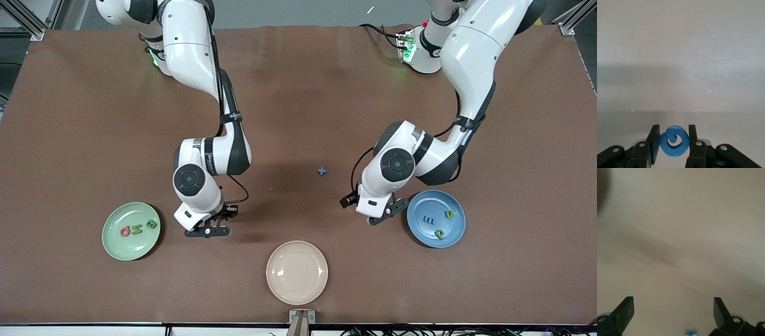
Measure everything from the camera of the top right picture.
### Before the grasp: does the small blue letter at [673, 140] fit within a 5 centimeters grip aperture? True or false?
true

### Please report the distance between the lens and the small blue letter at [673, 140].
15.1 centimeters

